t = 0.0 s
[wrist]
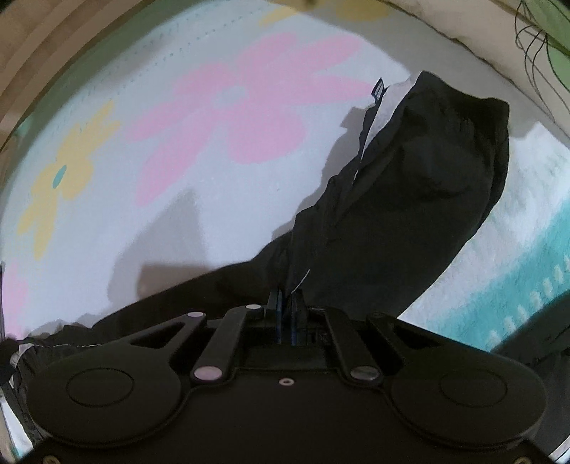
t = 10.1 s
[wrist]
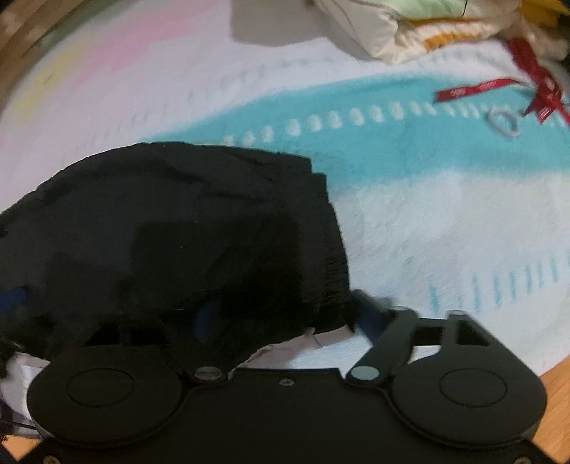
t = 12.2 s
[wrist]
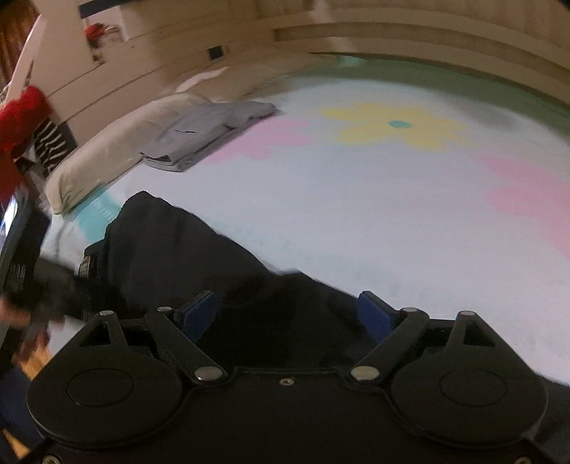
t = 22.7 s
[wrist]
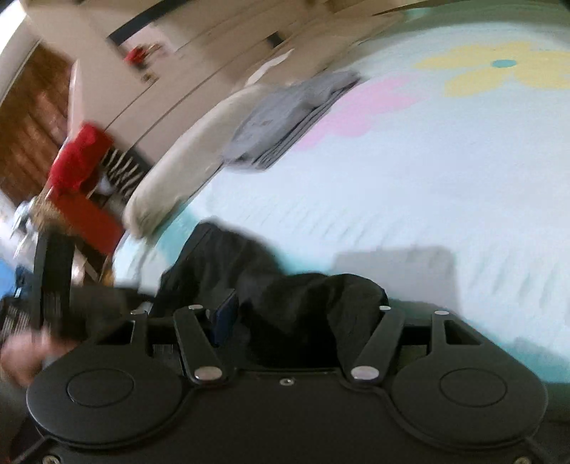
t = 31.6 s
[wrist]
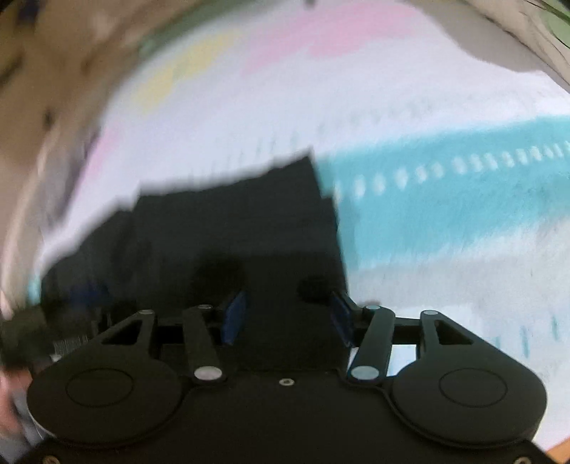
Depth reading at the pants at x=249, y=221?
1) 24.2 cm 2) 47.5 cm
1) 24.2 cm
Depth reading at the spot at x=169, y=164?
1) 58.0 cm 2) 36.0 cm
2) 36.0 cm
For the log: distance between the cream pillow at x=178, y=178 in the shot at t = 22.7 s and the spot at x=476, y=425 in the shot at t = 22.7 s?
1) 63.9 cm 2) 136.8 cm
1) 63.9 cm
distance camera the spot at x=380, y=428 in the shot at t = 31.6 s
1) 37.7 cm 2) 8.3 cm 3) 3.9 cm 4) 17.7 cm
3) 3.9 cm
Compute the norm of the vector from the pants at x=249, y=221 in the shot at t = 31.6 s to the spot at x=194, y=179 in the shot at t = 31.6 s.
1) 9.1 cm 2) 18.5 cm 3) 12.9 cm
3) 12.9 cm
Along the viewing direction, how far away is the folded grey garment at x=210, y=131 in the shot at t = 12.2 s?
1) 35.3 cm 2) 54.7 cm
2) 54.7 cm
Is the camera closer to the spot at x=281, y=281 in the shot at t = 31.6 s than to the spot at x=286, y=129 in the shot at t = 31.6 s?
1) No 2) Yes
2) Yes
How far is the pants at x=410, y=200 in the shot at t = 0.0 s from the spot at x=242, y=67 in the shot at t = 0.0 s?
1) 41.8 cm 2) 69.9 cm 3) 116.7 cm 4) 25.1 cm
4) 25.1 cm
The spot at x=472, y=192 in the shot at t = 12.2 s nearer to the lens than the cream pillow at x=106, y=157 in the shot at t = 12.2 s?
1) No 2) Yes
2) Yes
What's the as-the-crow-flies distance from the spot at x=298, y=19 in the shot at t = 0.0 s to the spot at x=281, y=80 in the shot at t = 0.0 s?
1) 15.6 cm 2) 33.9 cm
1) 15.6 cm
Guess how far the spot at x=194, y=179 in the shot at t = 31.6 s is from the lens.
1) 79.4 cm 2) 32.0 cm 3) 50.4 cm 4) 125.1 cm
2) 32.0 cm
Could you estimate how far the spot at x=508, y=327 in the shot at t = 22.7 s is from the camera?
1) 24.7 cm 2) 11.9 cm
2) 11.9 cm
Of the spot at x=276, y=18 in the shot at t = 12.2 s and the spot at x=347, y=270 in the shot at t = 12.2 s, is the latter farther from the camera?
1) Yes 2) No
2) No
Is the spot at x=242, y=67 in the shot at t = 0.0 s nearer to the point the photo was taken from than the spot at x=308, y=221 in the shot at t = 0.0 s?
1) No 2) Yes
1) No
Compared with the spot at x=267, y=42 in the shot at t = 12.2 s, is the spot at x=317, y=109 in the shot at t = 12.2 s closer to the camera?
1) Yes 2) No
1) Yes
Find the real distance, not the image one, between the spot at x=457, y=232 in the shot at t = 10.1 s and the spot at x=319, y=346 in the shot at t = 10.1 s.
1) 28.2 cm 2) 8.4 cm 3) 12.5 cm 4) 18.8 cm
3) 12.5 cm
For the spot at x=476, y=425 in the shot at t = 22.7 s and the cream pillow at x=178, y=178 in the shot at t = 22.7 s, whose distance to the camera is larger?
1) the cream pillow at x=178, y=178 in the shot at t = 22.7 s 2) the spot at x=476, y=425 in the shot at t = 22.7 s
1) the cream pillow at x=178, y=178 in the shot at t = 22.7 s
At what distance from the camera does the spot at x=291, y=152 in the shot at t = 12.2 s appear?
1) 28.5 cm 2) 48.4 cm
2) 48.4 cm
